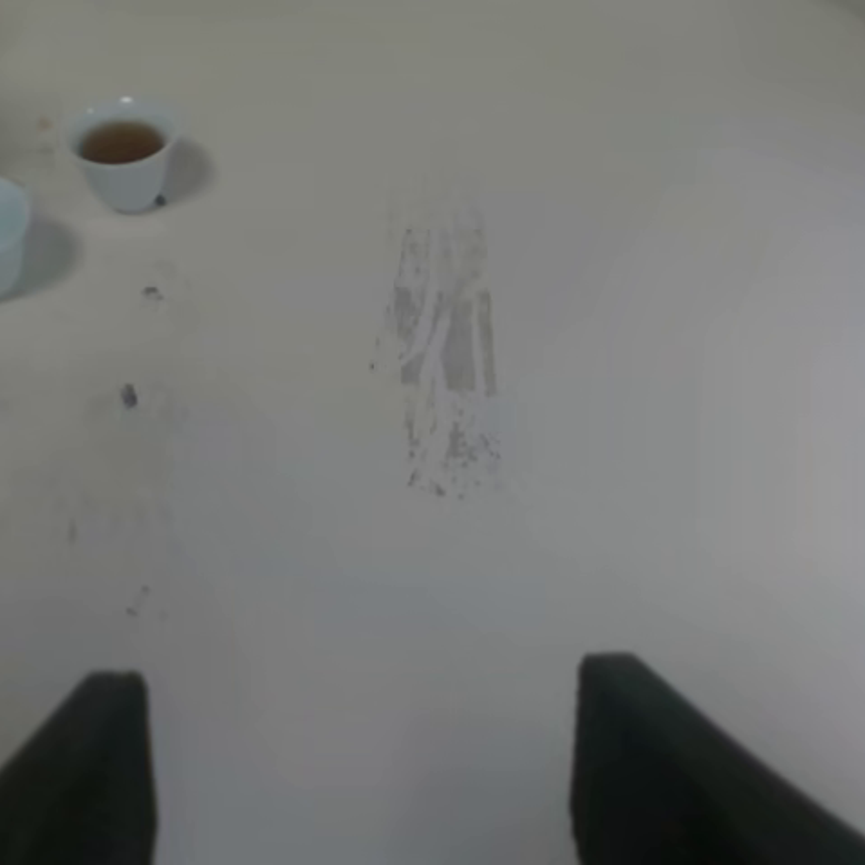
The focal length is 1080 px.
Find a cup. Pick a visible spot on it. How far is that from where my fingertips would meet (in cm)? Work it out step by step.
Where the fingertips would meet: pixel (353, 718), depth ~ 12.0 cm
Cup: pixel (130, 186), depth ~ 52.8 cm
Forward = object depth - fingertip depth = 52.8 - 12.0 = 40.8 cm
Right of the fingertips ~ -9.2 cm
Down from the fingertips ~ -15.3 cm
Straight-line distance = sqrt(forward**2 + right**2 + down**2) = sqrt(40.8**2 + (-9.2)**2 + (-15.3)**2) = 44.5 cm
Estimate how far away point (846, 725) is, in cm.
38.1
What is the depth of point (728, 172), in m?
0.568
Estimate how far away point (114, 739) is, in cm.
10.1
